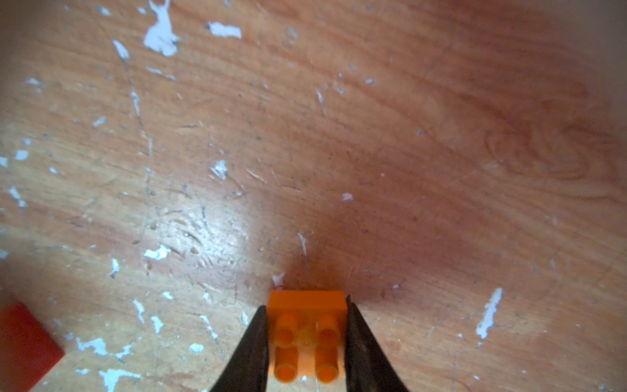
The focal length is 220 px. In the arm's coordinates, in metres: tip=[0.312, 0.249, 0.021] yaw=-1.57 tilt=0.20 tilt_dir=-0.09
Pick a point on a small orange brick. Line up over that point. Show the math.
Small orange brick: at (307, 336)
Going straight down, the gripper lands at: (308, 316)
Gap right in the image ≈ -0.001 m
Gap up in the image ≈ 0.001 m
Image right, in the arm's axes = (cos(yaw), sin(yaw)) = (cos(-1.57), sin(-1.57)) = (0.001, -1.000)
Image up, in the arm's axes = (-sin(yaw), cos(yaw)) = (1.000, 0.001)
Move = gap right × image right + gap up × image up = -0.001 × (0.001, -1.000) + 0.001 × (1.000, 0.001) = (0.001, 0.001) m
Goal = tip + move = (0.312, 0.249) + (0.001, 0.001) = (0.313, 0.250) m
Length of the move = √(0.001² + 0.001²) = 0.001 m
Lined up before moving (within 0.02 m)? 0.001 < 0.02, so yes
